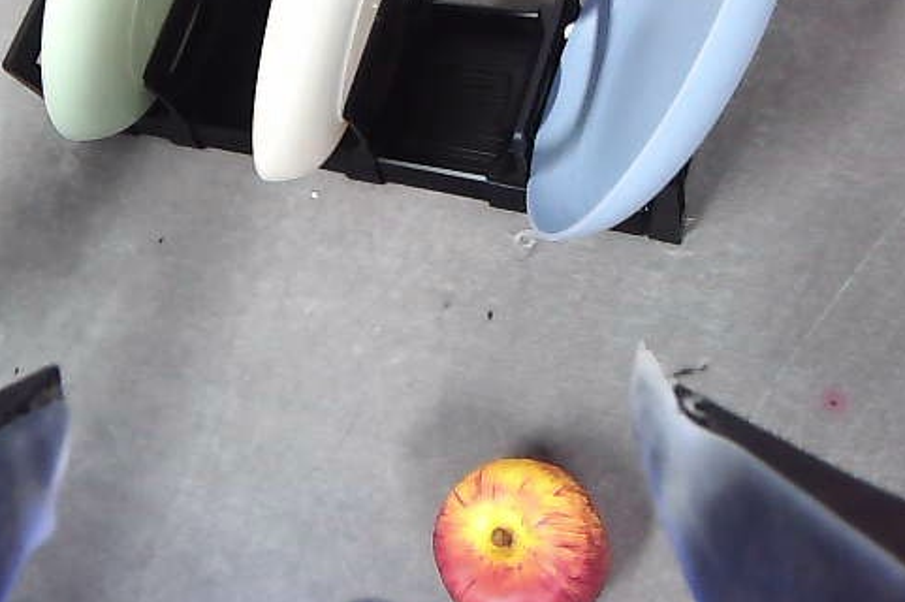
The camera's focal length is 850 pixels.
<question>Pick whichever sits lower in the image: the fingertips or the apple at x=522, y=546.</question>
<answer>In the image, the apple at x=522, y=546 appears lower than the fingertips.</answer>
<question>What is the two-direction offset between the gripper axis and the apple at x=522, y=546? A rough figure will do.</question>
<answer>Lining up the fingers on the apple at x=522, y=546 means moving them 7 centimeters to the right and 17 centimeters down.</answer>
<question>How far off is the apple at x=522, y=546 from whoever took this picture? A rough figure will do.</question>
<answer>The camera is separated from the apple at x=522, y=546 by 34 centimeters.</answer>
